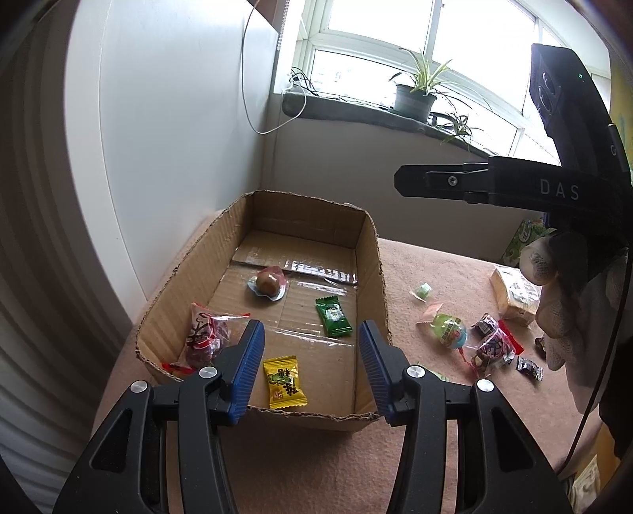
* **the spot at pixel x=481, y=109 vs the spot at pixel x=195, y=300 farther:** The spot at pixel x=481, y=109
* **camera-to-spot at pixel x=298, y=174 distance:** 76cm
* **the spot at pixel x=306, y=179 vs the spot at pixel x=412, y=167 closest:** The spot at pixel x=412, y=167
